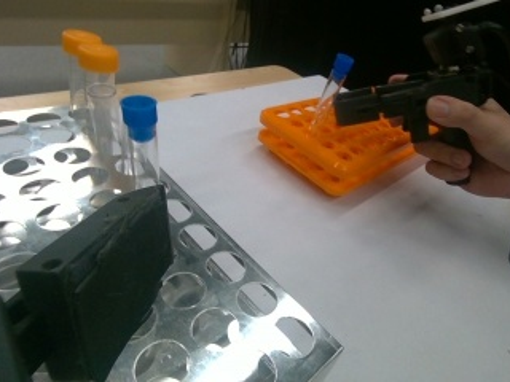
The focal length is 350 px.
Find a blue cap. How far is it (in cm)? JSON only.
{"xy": [139, 105], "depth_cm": 16.9}
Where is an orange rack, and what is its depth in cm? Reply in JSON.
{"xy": [340, 156], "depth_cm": 34.6}
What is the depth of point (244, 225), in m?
0.298
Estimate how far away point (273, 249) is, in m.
0.286
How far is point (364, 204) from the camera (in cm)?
36.7
